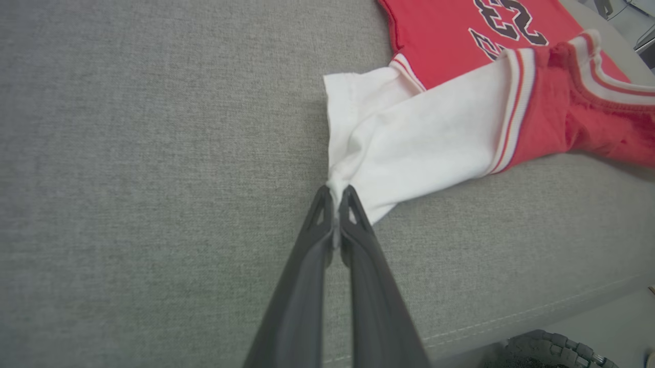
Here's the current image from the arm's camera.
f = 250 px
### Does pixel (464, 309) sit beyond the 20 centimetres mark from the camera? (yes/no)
no

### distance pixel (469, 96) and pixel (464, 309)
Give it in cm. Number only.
12.4

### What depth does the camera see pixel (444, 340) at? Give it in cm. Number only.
13.3

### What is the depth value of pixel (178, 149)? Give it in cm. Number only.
12.1

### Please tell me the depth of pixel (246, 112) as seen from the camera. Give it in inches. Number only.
5.3

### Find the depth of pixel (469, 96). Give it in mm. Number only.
145

